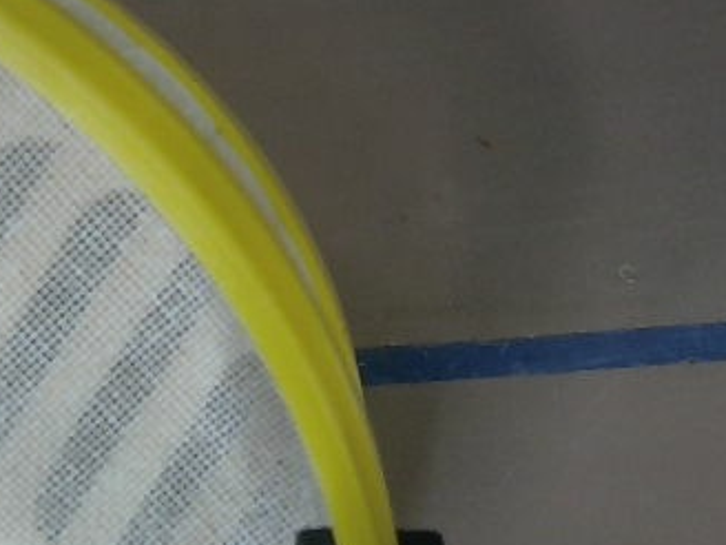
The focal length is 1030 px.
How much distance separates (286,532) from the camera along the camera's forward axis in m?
0.16

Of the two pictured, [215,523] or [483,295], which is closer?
[215,523]

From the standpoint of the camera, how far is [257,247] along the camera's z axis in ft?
0.40

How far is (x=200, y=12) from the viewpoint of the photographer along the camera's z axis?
0.24 m

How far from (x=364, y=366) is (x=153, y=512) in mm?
108

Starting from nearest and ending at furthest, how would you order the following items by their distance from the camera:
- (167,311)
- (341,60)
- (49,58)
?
(49,58), (167,311), (341,60)

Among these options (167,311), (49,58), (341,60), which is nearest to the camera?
(49,58)

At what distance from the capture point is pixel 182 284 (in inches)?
5.94

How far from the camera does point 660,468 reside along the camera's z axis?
0.27 metres

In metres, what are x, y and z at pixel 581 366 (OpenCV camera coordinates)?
(0.055, 0.024, 0.267)

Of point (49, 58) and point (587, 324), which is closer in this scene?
point (49, 58)

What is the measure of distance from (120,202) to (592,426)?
6.35 inches

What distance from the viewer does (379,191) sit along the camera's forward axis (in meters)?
0.26

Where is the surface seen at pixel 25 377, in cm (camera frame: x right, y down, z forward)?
(-5.3, 1.6, 15.8)

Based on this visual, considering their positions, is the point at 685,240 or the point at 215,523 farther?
the point at 685,240

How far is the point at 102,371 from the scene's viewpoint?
157mm

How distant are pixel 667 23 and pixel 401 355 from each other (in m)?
0.10

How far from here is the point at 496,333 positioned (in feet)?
0.87

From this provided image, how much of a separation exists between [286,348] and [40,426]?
57 millimetres

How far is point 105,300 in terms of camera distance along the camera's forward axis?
154mm

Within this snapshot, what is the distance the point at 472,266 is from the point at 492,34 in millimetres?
57

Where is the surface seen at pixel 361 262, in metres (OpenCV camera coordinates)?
(0.000, -0.003, 0.259)

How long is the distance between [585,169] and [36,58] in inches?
6.71
